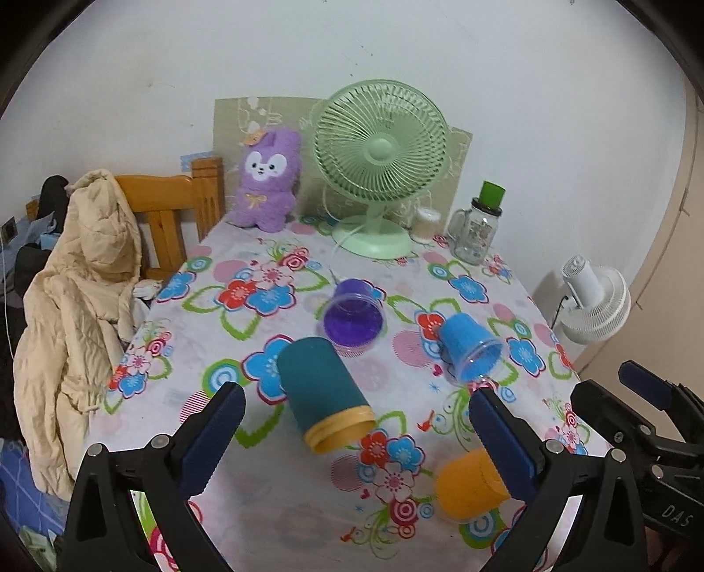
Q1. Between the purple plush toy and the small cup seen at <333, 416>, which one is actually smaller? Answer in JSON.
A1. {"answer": "small cup"}

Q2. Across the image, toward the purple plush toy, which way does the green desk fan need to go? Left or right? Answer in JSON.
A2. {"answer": "left"}

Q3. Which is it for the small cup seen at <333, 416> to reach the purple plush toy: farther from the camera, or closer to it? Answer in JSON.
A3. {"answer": "farther"}

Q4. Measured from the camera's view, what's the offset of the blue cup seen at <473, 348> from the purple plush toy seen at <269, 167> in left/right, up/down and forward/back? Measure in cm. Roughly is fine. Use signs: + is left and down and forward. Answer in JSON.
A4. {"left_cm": -30, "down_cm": 33, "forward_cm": -19}

